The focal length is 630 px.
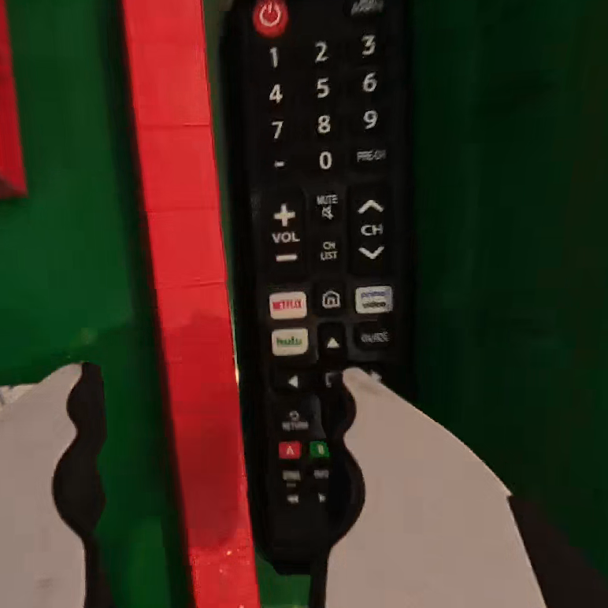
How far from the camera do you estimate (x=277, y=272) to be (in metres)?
0.180

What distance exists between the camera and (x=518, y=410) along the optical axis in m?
0.152

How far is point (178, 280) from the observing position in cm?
16.9

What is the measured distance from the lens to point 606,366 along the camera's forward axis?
131 mm

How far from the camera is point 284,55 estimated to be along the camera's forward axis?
0.590ft

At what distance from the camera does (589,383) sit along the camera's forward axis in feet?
0.443

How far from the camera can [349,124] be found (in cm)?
18.0

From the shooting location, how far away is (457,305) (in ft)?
0.559

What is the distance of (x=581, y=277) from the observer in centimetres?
13.6
